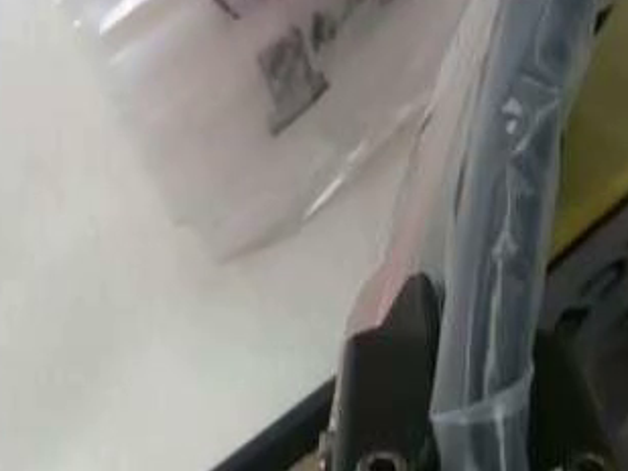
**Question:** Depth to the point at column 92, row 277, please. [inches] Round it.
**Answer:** 16in

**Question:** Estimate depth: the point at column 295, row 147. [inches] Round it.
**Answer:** 15in

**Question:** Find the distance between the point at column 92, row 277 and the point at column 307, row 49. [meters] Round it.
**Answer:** 0.16m

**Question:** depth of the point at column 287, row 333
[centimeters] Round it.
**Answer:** 50cm

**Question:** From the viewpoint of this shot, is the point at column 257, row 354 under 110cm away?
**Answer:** yes

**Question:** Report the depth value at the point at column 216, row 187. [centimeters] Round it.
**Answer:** 37cm

